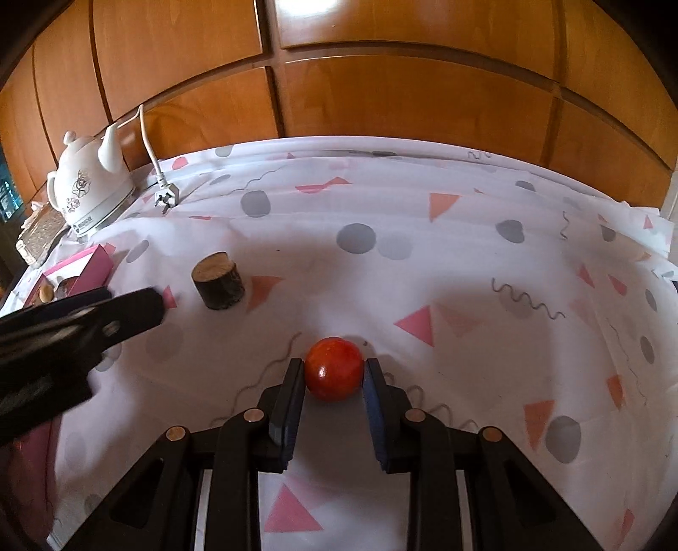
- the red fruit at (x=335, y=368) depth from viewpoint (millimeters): 111
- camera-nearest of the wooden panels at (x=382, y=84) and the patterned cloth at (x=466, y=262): patterned cloth
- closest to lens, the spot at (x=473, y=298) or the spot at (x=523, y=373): spot at (x=523, y=373)
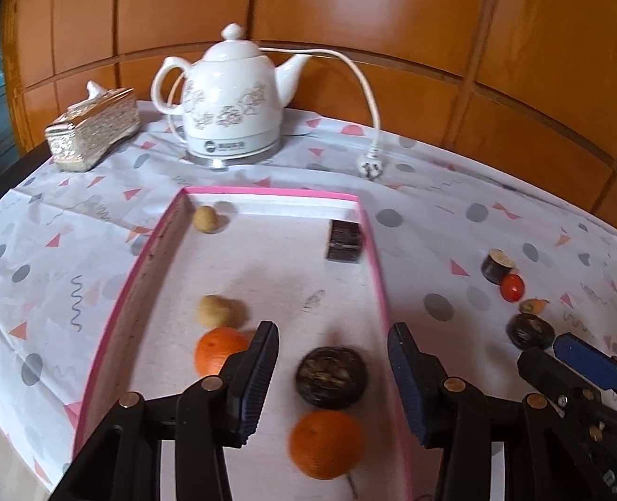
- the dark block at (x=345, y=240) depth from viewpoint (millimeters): 231
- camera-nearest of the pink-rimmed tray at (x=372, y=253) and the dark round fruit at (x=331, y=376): dark round fruit
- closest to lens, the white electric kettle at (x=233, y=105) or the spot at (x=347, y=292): spot at (x=347, y=292)
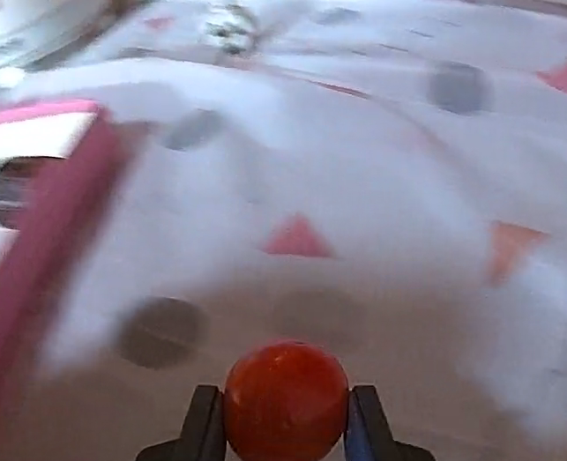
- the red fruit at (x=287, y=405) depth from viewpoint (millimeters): 109
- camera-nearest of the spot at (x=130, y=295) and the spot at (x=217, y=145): spot at (x=130, y=295)
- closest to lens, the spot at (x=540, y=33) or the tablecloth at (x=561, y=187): tablecloth at (x=561, y=187)
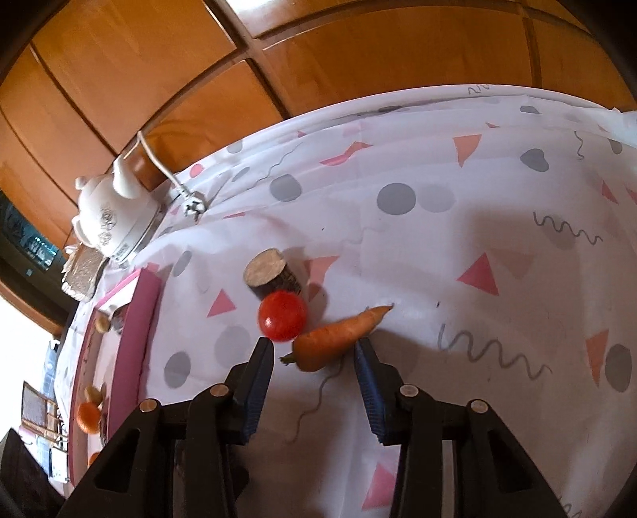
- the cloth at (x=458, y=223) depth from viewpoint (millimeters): 139
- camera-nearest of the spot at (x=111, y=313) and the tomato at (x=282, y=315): tomato at (x=282, y=315)
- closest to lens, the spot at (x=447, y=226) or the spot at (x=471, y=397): spot at (x=471, y=397)
